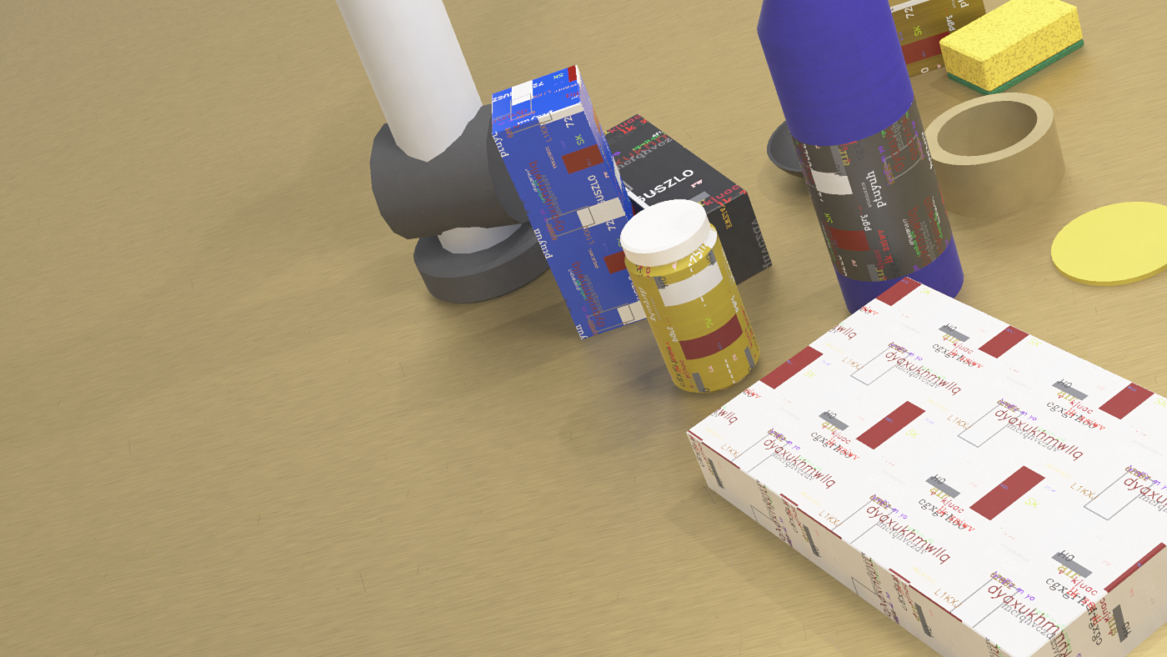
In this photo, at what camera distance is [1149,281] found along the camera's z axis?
116.3 centimetres

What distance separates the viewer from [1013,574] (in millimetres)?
922

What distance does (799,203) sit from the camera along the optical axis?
1.40 meters

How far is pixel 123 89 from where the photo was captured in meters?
2.19

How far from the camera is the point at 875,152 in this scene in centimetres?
114.2

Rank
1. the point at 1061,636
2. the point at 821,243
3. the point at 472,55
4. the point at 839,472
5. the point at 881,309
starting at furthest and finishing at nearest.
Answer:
the point at 472,55
the point at 821,243
the point at 881,309
the point at 839,472
the point at 1061,636

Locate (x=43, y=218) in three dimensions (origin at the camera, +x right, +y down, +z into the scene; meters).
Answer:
(-0.612, -0.124, 1.933)

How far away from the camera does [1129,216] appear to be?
122.2 cm

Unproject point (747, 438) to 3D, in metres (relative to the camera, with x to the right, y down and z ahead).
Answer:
(0.105, 0.071, 1.094)

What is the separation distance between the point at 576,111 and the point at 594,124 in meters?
0.04

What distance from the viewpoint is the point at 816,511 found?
1.02 meters

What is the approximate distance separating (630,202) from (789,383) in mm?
285

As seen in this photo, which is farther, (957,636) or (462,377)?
(462,377)

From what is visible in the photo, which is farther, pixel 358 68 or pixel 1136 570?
pixel 358 68

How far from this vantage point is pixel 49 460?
4.885 ft

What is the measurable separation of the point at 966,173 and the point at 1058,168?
0.244 ft

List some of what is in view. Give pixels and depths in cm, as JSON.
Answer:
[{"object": "jar", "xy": [689, 296], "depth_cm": 117.9}, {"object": "box", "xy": [570, 195], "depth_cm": 127.7}]

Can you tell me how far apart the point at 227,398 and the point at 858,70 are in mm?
645
